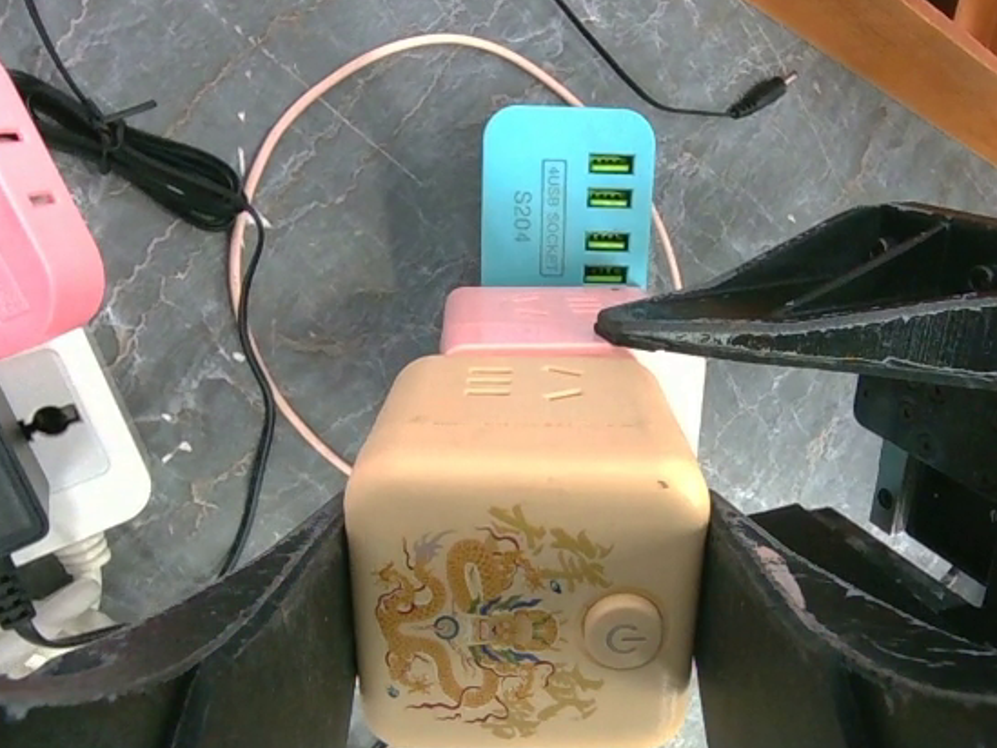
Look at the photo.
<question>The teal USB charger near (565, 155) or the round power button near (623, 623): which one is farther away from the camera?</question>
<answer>The farther one is the teal USB charger.</answer>
